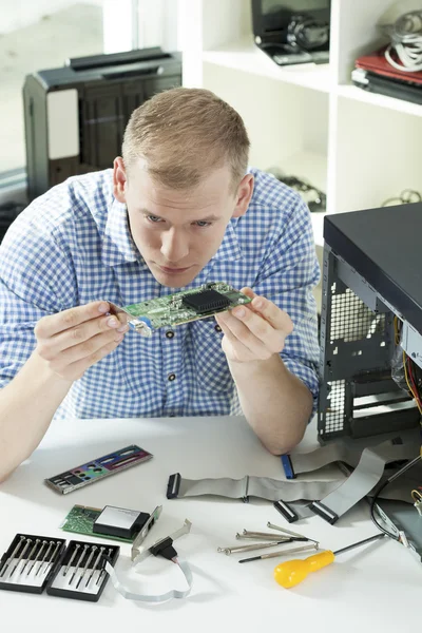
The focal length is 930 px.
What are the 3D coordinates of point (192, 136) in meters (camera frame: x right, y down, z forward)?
(-0.03, -0.28, 1.42)

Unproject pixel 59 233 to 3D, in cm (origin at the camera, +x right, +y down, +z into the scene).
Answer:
(-26, -14, 160)

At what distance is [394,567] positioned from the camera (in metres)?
1.21

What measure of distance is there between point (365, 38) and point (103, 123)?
865 mm

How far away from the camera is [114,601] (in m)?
1.14

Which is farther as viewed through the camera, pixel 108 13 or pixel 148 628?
pixel 108 13

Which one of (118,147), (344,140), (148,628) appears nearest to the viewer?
(148,628)

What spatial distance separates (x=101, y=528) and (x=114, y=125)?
1.75m

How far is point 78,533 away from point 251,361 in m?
0.39

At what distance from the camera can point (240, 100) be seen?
2.67 metres

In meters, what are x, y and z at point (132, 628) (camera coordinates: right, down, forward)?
(-0.09, 0.37, 1.09)

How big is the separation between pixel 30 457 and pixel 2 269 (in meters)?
0.35

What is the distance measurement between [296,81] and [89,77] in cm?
65

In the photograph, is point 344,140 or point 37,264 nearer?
point 37,264

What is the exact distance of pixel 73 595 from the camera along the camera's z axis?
3.74 ft

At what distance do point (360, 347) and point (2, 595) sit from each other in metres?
0.64

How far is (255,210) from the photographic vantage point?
1694 millimetres

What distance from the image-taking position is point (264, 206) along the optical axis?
1.70 m

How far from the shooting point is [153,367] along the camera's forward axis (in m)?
1.67

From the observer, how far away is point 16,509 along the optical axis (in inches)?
51.7

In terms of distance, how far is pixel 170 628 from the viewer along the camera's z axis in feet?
3.59

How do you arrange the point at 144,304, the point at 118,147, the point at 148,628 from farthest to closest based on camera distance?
the point at 118,147, the point at 144,304, the point at 148,628

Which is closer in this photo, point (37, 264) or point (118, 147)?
point (37, 264)
